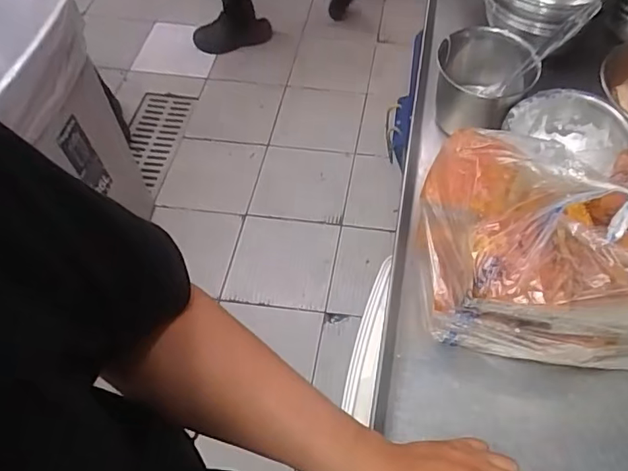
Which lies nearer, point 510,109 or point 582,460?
point 582,460

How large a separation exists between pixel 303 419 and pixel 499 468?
0.15m

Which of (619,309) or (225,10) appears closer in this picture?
(619,309)

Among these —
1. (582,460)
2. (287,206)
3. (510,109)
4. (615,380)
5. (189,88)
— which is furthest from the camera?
(189,88)

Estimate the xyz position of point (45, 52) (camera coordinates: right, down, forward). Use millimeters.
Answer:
(-573, -391, 1245)

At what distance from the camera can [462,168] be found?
1.398 feet

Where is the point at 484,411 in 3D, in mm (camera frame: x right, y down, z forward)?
(159, 165, 465)

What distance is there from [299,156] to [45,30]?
78.3 cm

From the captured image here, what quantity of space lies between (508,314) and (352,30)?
2008 mm

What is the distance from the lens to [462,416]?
0.47 metres

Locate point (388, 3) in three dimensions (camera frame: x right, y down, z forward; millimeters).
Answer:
(332, -1006, 2334)

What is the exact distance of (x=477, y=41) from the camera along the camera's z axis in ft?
2.14

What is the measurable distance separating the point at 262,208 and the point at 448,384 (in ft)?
4.13

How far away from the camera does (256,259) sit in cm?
160.2

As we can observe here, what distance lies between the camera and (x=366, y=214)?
1644mm

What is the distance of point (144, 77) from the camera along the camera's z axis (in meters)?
2.19

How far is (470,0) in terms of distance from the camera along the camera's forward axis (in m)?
0.94

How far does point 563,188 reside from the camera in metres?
0.40

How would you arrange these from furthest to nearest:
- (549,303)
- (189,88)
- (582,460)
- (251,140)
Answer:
(189,88) > (251,140) > (582,460) > (549,303)

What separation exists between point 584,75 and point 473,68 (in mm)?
213

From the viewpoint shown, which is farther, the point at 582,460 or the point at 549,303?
the point at 582,460

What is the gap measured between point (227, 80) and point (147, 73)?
334 millimetres

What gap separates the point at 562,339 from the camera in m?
0.41
